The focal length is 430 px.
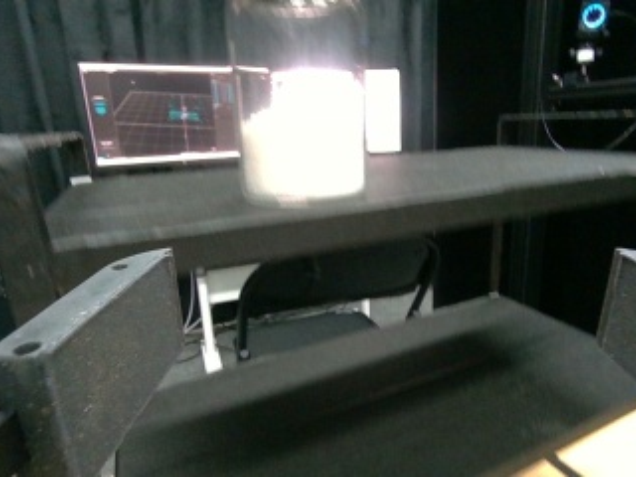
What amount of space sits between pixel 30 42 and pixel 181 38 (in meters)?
0.61

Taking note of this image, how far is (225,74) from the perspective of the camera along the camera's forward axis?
78.80 inches

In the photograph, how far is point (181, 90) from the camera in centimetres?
193.0

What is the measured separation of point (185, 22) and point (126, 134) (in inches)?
25.76

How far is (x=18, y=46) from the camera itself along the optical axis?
1.88 meters

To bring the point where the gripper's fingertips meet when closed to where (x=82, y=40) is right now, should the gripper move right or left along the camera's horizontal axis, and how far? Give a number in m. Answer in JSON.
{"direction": "left", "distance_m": 1.046}

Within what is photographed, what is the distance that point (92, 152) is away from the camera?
5.929 feet

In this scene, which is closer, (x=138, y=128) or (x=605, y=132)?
(x=605, y=132)

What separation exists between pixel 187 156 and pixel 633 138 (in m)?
1.68

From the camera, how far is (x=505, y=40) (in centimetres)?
128.0

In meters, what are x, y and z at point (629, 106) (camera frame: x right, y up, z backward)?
(0.847, 0.361, -1.115)

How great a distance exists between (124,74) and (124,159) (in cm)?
35.0

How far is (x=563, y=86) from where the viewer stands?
1.26 meters

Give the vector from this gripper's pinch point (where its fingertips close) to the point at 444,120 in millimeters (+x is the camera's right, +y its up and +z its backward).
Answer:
(362, 362, -1158)

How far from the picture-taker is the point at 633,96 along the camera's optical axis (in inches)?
43.27

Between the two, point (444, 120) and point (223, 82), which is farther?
point (223, 82)

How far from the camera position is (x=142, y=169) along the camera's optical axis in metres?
1.94

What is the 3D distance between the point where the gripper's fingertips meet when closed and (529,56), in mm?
1456

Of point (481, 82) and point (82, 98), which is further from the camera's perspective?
point (82, 98)

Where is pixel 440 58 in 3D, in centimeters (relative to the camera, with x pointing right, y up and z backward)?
(35.3, 51.9, -122.1)

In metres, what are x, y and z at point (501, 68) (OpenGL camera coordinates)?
(0.569, 0.526, -1.297)

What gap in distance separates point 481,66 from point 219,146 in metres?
1.22

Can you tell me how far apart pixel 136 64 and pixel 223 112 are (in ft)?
1.29

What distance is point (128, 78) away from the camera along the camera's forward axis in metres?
1.83
